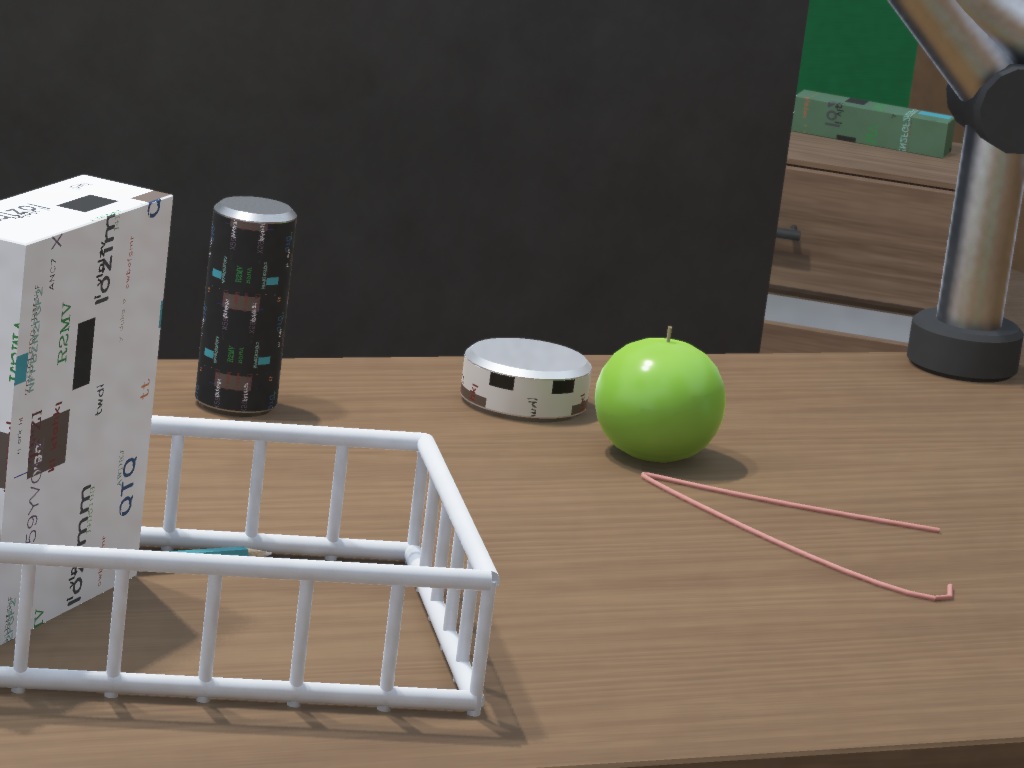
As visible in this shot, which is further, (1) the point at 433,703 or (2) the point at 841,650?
(2) the point at 841,650

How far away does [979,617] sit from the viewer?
2204 millimetres

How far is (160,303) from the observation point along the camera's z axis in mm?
2052

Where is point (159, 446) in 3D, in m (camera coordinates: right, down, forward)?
(-0.218, 0.039, 2.333)

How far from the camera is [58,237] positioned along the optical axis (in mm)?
1930

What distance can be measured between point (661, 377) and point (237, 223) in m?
0.284

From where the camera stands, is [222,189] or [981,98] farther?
[222,189]

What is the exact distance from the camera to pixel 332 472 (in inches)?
91.48

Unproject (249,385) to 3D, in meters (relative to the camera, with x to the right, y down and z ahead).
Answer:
(-0.167, 0.001, 2.404)

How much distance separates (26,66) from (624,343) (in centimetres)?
57.3

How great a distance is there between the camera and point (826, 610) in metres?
2.183

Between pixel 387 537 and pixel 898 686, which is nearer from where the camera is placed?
pixel 898 686

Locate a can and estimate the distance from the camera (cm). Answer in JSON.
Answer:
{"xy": [526, 380], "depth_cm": 246.7}

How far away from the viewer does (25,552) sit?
1.886 meters

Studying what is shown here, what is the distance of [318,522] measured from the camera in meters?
2.227

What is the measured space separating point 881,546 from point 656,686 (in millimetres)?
326

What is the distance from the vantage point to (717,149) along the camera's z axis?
10.068 ft

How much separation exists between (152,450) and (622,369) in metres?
0.305
